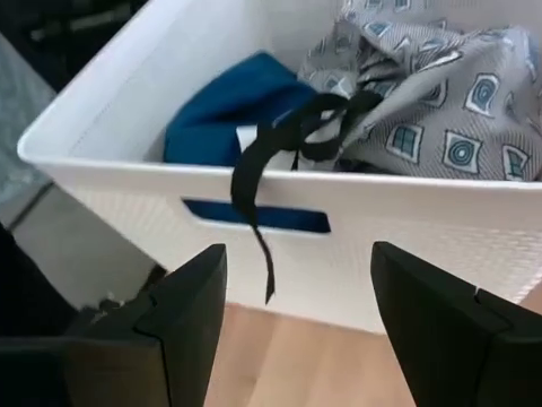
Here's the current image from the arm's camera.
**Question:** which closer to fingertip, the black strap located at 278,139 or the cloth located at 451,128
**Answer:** black strap

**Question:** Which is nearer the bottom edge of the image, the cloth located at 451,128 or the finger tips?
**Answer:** the finger tips

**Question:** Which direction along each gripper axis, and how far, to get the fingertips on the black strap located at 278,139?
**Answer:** left by 0.008 m, up by 0.024 m, forward by 0.070 m

